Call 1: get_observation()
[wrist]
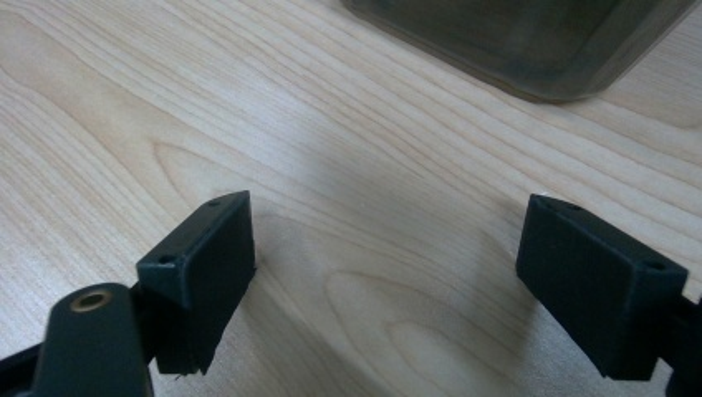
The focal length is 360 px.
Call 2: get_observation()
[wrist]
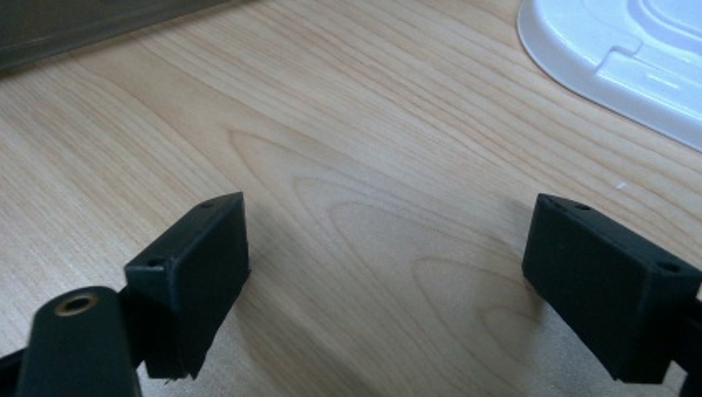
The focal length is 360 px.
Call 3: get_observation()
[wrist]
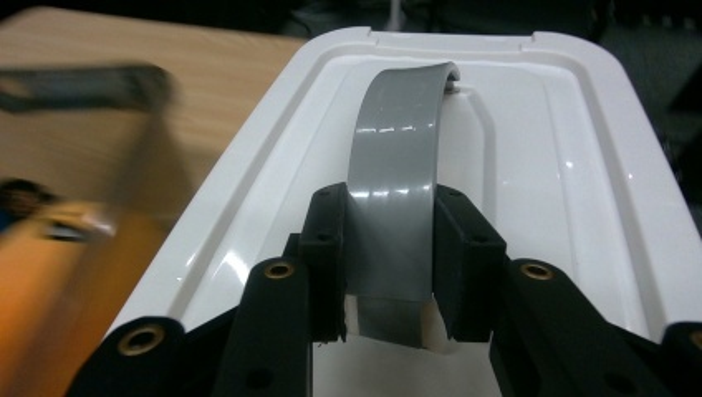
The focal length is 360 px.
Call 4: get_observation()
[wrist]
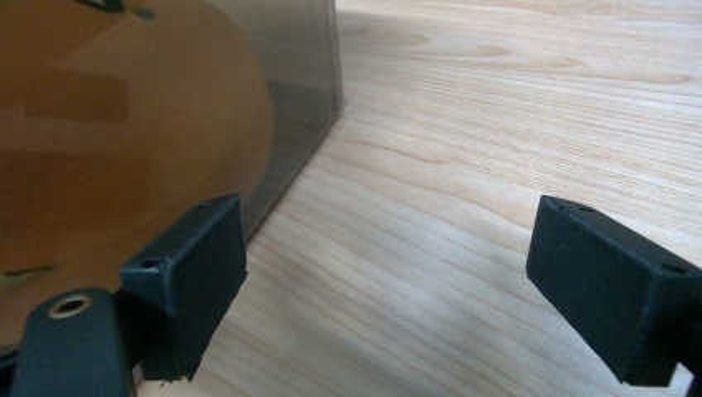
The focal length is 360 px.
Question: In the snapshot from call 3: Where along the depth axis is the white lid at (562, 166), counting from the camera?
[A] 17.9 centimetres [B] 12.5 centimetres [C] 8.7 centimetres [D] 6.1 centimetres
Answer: [A] 17.9 centimetres

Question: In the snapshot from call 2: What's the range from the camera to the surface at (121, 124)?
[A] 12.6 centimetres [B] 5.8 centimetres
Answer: [A] 12.6 centimetres

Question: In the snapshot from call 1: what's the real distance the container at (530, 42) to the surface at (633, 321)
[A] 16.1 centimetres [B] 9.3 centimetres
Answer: [B] 9.3 centimetres

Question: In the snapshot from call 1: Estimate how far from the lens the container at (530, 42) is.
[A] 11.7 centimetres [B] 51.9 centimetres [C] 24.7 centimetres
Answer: [A] 11.7 centimetres

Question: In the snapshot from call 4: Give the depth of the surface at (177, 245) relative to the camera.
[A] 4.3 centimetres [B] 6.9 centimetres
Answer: [B] 6.9 centimetres

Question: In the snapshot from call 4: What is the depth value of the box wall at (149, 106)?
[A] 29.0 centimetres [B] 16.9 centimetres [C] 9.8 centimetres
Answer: [C] 9.8 centimetres

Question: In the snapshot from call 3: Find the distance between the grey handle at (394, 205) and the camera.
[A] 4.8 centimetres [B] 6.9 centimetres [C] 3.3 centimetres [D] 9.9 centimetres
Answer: [D] 9.9 centimetres

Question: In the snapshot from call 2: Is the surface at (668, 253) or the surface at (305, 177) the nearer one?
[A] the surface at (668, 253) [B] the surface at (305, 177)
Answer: [A] the surface at (668, 253)

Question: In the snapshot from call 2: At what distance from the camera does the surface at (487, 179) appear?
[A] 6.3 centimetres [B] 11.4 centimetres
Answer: [B] 11.4 centimetres

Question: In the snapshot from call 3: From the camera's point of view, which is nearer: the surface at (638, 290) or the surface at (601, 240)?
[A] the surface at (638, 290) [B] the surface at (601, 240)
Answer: [A] the surface at (638, 290)

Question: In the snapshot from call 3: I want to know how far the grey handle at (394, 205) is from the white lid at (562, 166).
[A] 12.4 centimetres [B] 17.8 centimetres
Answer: [A] 12.4 centimetres

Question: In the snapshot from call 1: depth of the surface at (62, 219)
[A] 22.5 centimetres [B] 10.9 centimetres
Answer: [B] 10.9 centimetres

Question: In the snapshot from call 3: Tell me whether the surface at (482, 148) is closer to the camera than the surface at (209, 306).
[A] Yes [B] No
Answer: [B] No

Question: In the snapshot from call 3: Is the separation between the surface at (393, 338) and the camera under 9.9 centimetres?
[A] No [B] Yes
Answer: [A] No

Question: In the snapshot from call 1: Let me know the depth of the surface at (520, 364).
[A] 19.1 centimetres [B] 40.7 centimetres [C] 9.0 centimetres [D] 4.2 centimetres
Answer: [C] 9.0 centimetres

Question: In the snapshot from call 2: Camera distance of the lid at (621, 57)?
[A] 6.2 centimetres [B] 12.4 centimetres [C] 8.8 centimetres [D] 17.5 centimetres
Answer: [B] 12.4 centimetres

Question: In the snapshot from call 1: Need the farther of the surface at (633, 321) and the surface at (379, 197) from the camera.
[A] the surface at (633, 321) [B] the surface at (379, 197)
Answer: [B] the surface at (379, 197)

